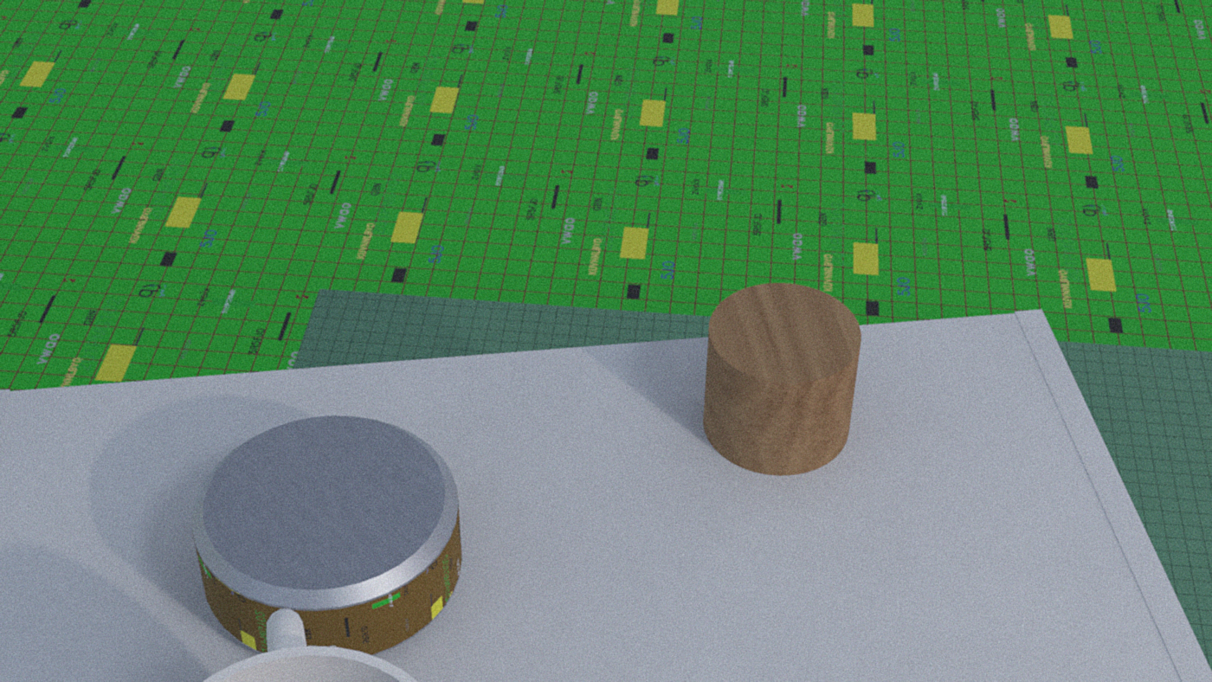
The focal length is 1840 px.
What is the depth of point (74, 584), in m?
0.607
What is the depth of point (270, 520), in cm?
58.2
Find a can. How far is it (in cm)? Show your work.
Position in the image: (330, 534)
Edge pixels: (193, 535), (460, 535)
Size in pixels = 460 − 193 = 267 px
Actual size ≈ 8.4 cm
Distance from the camera = focal length × actual size ÷ size in pixels = 1840 × 8.4 ÷ 267 = 57.9 cm
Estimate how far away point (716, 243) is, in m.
2.294
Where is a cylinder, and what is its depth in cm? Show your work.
Position in the image: (780, 378)
Edge pixels: (773, 474), (789, 284)
Size in pixels = √((789 − 773)² + (474 − 284)²) = 191 px
Actual size ≈ 6.8 cm
Distance from the camera = focal length × actual size ÷ size in pixels = 1840 × 6.8 ÷ 191 = 65.5 cm
